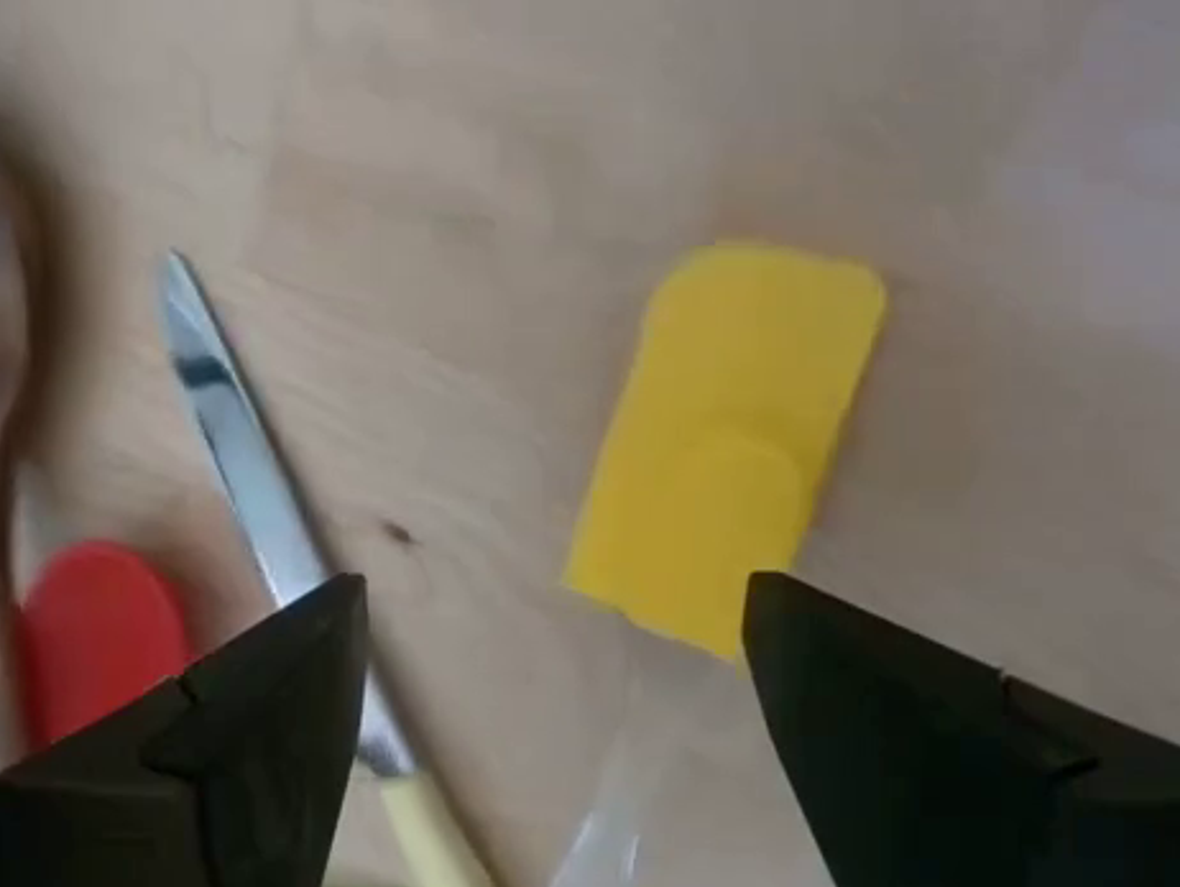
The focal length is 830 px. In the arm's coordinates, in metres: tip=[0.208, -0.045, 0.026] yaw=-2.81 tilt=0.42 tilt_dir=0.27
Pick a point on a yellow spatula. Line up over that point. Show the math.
Yellow spatula: at (726, 443)
Going straight down, the gripper lands at: (604, 536)
Offset right in the picture ~ 0.017 m
Offset up in the picture ~ 0.016 m
Picture right, in the arm's axes = (cos(yaw), sin(yaw)) = (cos(-2.81), sin(-2.81)) = (-0.946, -0.326)
Picture up, in the arm's axes = (-sin(yaw), cos(yaw)) = (0.326, -0.946)
Move = offset right * picture right + offset up * picture up = 0.017 * (-0.946, -0.326) + 0.016 * (0.326, -0.946) = (-0.011, -0.021) m
Target = tip + move = (0.208, -0.045) + (-0.011, -0.021) = (0.197, -0.066) m
Distance to move = sqrt((-0.011)**2 + (-0.021)**2) = 0.024 m
Lined up before moving (within 0.02 m)? 0.024 >= 0.02, so no
